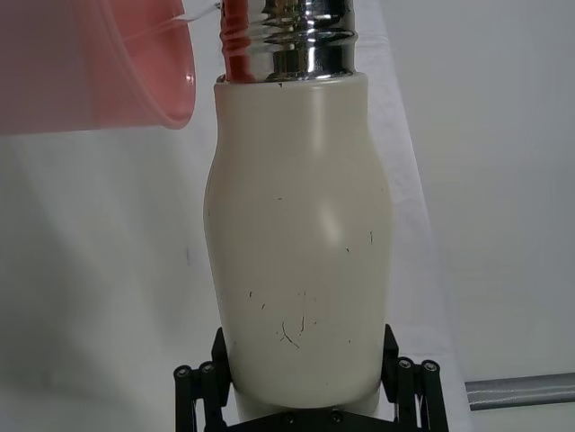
Find the distance between the cup lid at (100, 67) and the camera. (in centimetres) Leave out the unit. 8.5
Guess how far the thermos at (301, 244) is from the lens. (in centimetres) Leave out the unit. 10.5
is the point at (406, 136) further away than 100cm from cam
Answer yes or no. No
Checking: how far is the point at (515, 92) from my camera right now? (in centimetres) Leave out the unit. 64.0
At what distance from the camera does the point at (261, 113) appear? (in centimetres) Leave out the unit. 9.7
How far is the point at (30, 126) from where the picture was taken? (in centimetres) Leave out the unit. 10.8
